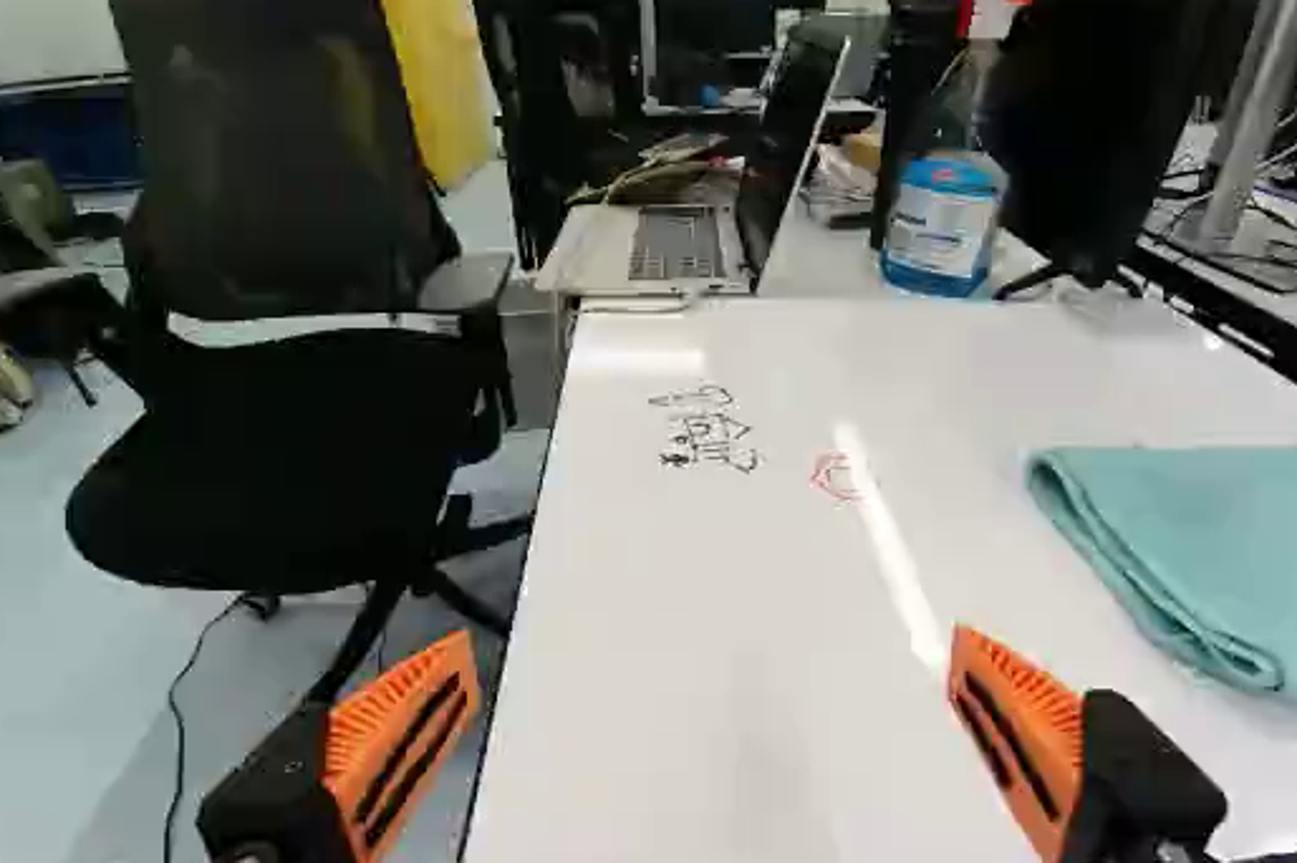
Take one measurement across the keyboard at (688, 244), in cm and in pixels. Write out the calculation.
Real size ≈ 9.9 cm
Endpoints: (634, 244), (720, 244)
Size in the image = 720 − 634 = 86 px
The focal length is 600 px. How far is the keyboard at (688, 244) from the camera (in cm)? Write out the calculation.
Depth = focal length × real size ÷ size in the image = 600 × 9.9 ÷ 86 = 69.1 cm
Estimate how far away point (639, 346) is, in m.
0.52
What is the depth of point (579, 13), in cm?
123.5
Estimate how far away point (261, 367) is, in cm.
81.3
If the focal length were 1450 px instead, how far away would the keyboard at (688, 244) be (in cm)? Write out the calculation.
Depth = focal length × real size ÷ size in the image = 1450 × 9.9 ÷ 86 = 166.9 cm
